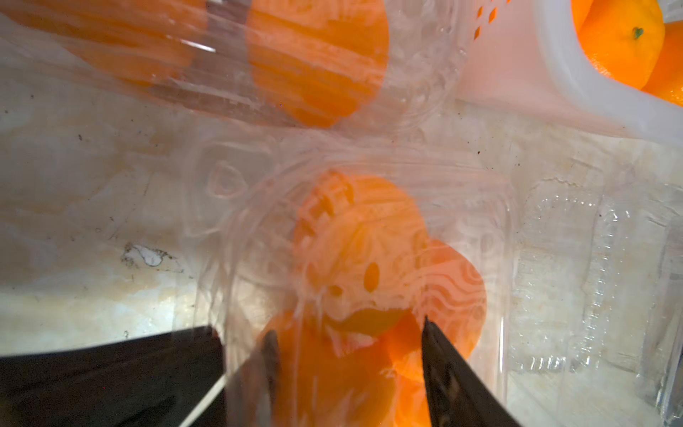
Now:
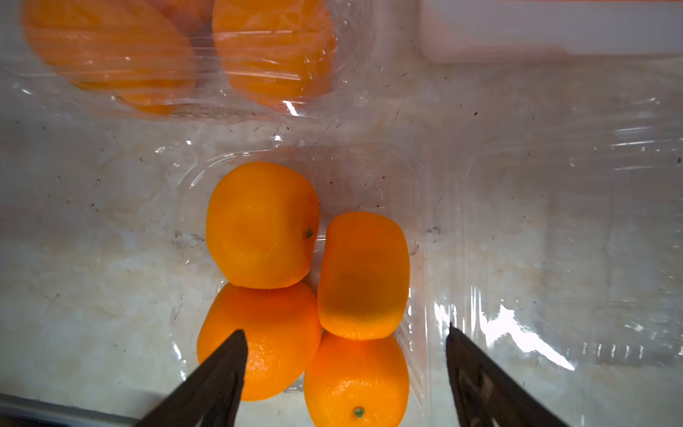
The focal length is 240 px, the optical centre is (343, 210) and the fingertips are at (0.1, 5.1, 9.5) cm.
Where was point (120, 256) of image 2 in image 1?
[25, 274]
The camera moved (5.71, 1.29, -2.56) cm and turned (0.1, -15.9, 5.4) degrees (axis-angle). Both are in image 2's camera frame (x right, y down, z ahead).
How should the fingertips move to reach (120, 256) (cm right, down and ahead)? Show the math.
Match in image 1: (25, 274)
Lens distortion: small
With the camera's turn undone = (25, 274) rotated by (-0.1, 15.9, -5.4) degrees = (167, 279)
Disparity in x = 167 - 120 = 47 px
Pixels from centre = 167 - 343 = -176 px
Depth = (focal length * move right - pixels from centre * move ahead) / disparity = (240 * 5.71 - (-176) * (-2.56)) / 47 = (1370.4 - 450.56) / 47 = 919.84 / 47 = 19.6 cm
Right of the camera ≈ -18.3 cm
Down from the camera ≈ 3.5 cm
From the fingertips = (right, down, depth) - fingertips = (-18.3, 3.5, 19.6) - (0.1, 5.1, 9.5) = (-18.4, -1.6, 10.1) cm
Between the fingers? no
